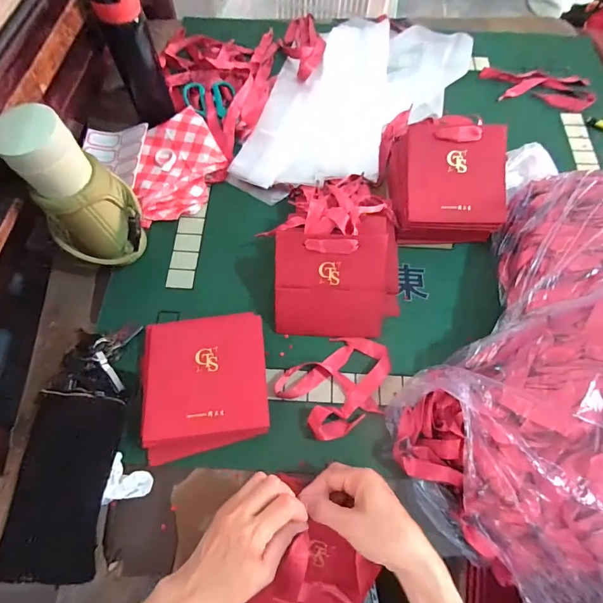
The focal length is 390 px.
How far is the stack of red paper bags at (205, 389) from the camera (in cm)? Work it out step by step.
Endpoints: (202, 317), (202, 452)
Real span ≈ 16.5 cm
Span in pixels = 452 - 317 = 135 px
Distance = focal length * real span / span in pixels = 390 * 16.5 / 135 = 47.7 cm
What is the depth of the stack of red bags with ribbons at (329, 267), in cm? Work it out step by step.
Endpoints: (329, 180), (330, 337)
Real span ≈ 21.4 cm
Span in pixels = sqrt((330 - 329)^2 + (337 - 180)^2) = 157 px
Distance = focal length * real span / span in pixels = 390 * 21.4 / 157 = 53.2 cm
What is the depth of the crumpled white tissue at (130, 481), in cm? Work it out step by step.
Endpoints: (119, 451), (102, 505)
Real span ≈ 6.5 cm
Span in pixels = sqrt((119 - 102)^2 + (505 - 451)^2) = 57 px
Distance = focal length * real span / span in pixels = 390 * 6.5 / 57 = 44.5 cm
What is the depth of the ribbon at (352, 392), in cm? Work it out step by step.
Endpoints: (283, 399), (375, 342)
Real span ≈ 14.0 cm
Span in pixels = sqrt((375 - 283)^2 + (399 - 342)^2) = 108 px
Distance = focal length * real span / span in pixels = 390 * 14.0 / 108 = 50.6 cm
